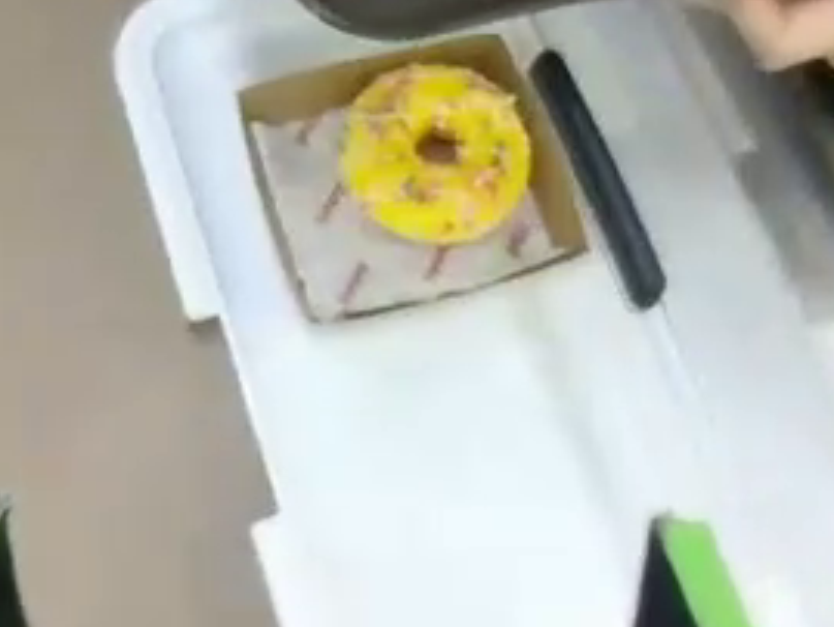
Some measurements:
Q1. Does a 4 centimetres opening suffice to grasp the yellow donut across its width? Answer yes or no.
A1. No.

